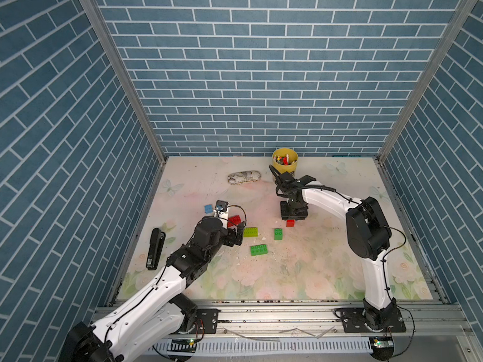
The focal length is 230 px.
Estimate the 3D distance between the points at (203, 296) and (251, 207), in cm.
40.7
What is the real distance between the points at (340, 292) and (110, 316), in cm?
69.5
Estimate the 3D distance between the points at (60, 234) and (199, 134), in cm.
68.2
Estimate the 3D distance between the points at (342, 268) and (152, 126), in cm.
105.1
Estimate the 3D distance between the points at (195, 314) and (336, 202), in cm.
51.7
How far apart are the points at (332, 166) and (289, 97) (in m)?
0.440
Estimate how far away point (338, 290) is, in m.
0.821
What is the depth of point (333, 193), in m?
0.637
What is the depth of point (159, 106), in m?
1.036
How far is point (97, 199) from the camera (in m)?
0.774
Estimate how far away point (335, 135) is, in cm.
116.4
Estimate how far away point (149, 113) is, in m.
1.060
